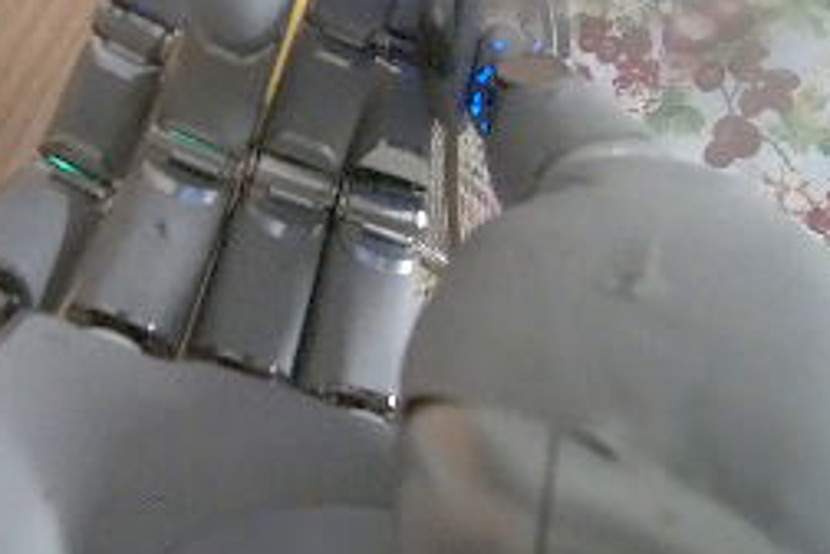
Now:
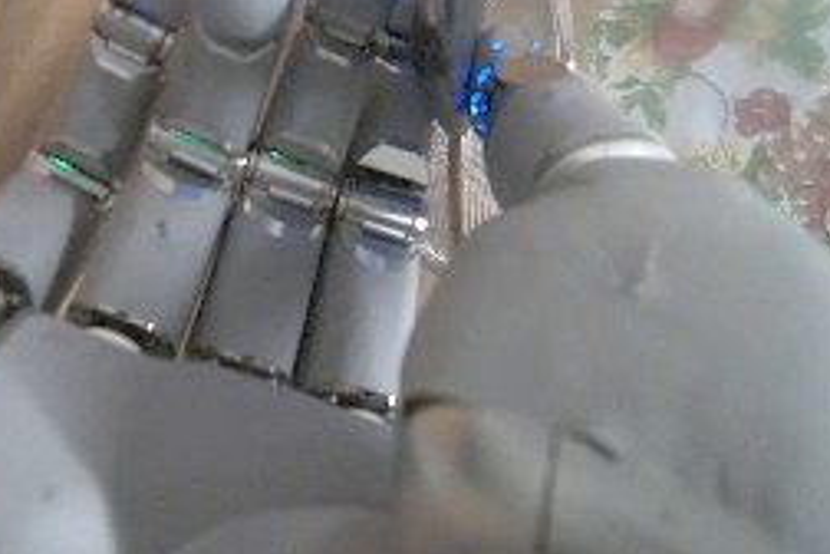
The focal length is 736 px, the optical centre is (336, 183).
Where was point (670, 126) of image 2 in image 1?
hidden
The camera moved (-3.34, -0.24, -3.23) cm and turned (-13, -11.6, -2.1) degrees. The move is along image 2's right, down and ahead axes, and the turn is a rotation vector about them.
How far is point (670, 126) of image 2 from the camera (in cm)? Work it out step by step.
Match in image 1: hidden, so can't triangulate
Estimated depth ≈ 63.8 cm
